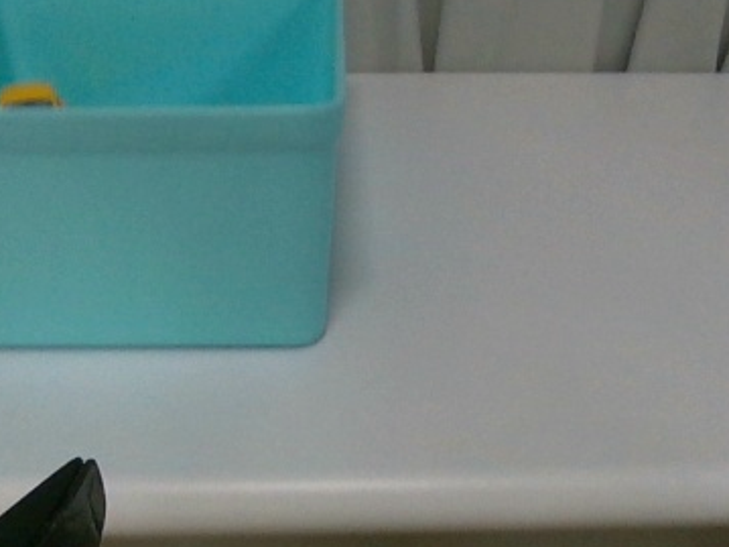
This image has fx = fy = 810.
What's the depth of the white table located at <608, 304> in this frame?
Somewhere near 39.7 cm.
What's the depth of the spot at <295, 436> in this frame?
Somewhere near 30.5 cm.
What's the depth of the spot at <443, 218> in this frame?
Somewhere near 48.1 cm.
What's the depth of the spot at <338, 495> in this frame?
Somewhere near 28.7 cm.
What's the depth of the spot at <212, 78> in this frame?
Somewhere near 60.0 cm.
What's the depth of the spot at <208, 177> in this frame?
Somewhere near 29.8 cm.
